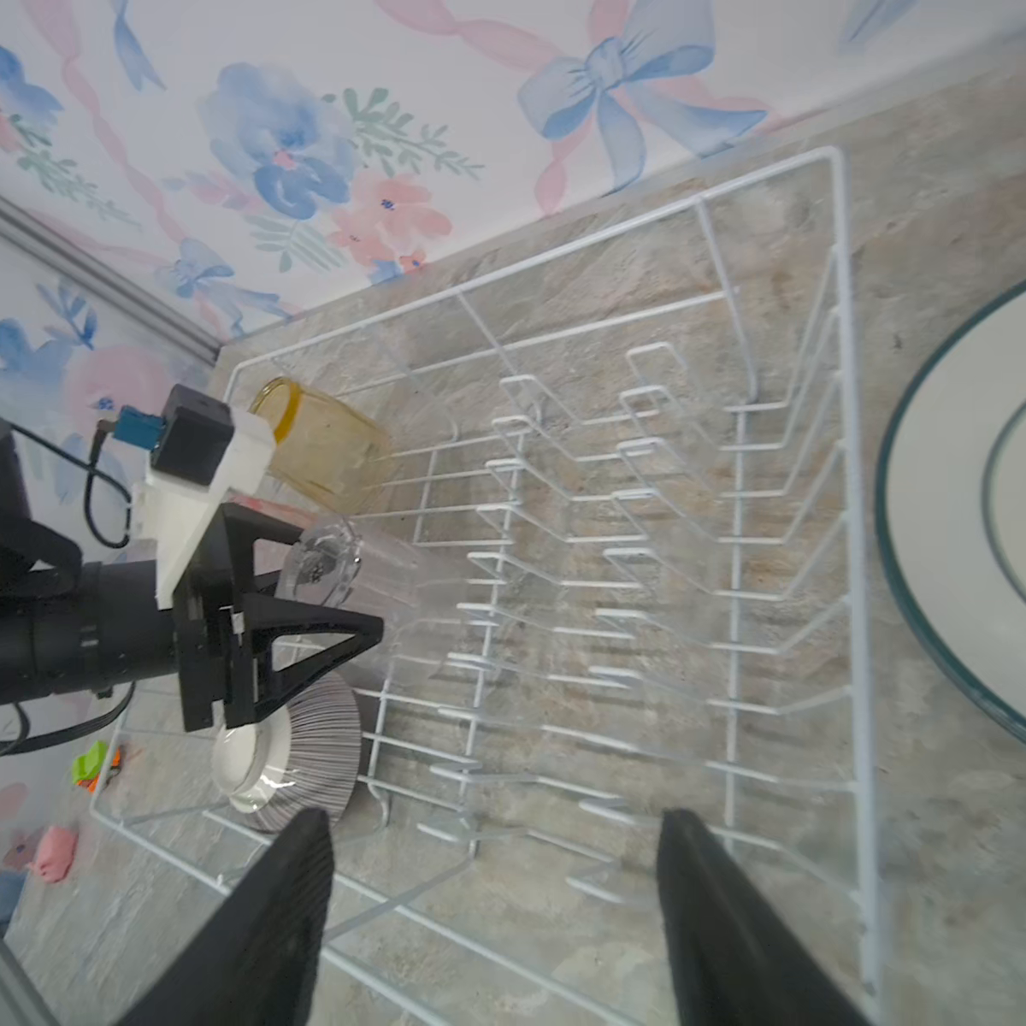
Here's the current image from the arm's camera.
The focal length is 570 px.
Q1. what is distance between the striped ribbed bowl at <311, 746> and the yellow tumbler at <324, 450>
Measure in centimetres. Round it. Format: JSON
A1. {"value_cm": 20}

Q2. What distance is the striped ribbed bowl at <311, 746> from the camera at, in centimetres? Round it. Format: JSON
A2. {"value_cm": 37}

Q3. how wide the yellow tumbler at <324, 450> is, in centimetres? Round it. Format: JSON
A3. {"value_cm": 7}

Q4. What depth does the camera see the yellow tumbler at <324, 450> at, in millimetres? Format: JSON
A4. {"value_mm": 433}

